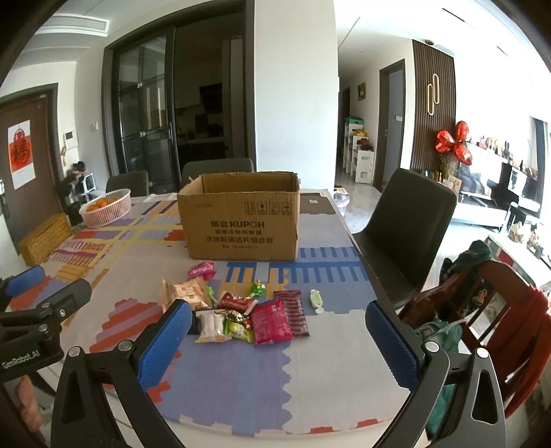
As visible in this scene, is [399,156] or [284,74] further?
[399,156]

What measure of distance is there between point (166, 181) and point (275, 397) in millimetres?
2023

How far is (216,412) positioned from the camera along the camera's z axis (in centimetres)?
17.8

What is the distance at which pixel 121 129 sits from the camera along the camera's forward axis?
1.456 metres

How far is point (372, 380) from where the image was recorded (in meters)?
0.208

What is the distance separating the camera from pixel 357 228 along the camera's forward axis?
209.1cm

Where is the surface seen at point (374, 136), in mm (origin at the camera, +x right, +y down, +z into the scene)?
(1654, -1747, 3108)

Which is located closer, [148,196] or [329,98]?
[148,196]

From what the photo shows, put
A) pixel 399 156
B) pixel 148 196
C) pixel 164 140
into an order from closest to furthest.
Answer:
pixel 148 196, pixel 164 140, pixel 399 156

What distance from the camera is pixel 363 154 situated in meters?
3.257

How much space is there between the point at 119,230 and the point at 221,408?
65.1 cm

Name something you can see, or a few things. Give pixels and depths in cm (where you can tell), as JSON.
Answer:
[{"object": "pale wrapped candy", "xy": [314, 298], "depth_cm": 33.2}, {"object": "box", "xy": [240, 221], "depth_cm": 38.3}, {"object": "red wooden chair", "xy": [499, 317]}]

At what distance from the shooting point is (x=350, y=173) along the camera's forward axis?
387.9cm

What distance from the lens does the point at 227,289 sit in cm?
36.4

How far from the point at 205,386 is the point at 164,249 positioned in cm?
36.3

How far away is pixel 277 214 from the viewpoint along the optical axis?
14.67 inches

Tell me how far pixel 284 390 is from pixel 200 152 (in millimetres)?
3540

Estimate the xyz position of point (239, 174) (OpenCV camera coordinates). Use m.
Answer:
(-0.092, -0.149, 0.479)
